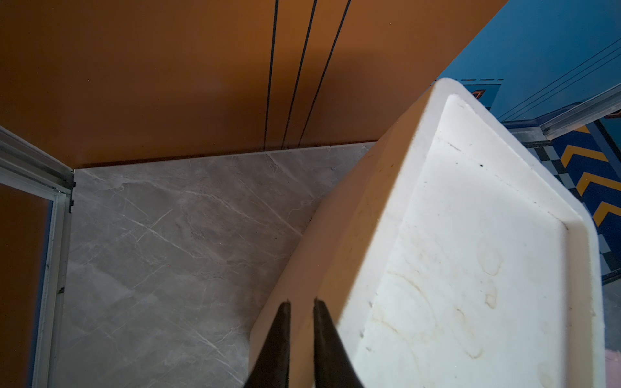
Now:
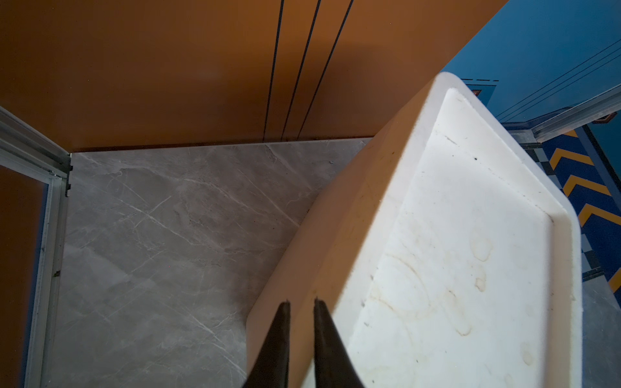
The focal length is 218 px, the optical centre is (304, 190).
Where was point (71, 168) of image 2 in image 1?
[74, 184]
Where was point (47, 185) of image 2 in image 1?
[51, 202]
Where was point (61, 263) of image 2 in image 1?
[65, 280]
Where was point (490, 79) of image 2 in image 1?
[494, 78]
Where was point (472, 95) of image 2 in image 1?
[474, 100]
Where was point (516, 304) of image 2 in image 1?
[532, 321]
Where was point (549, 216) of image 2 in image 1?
[563, 223]
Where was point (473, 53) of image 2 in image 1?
[475, 53]
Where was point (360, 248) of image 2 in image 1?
[358, 272]
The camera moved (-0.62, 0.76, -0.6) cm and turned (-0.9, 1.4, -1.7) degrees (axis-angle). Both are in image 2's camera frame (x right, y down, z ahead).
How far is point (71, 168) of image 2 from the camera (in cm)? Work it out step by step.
Same point in image 1: (74, 184)
Lens distortion: small
With the camera's turn undone = (74, 184) rotated by (0.9, -1.4, 1.7) degrees = (63, 173)
Parallax in x = 63 − 71 = -8 px, too small to triangulate
Estimated depth ≈ 33.6 cm
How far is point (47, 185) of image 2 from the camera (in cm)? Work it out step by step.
Same point in image 1: (51, 202)
Lens distortion: small
With the camera's turn undone = (51, 202) rotated by (0.9, -1.4, 1.7) degrees = (38, 191)
Parallax in x = 38 − 47 = -9 px, too small to triangulate
Estimated depth ≈ 35.1 cm
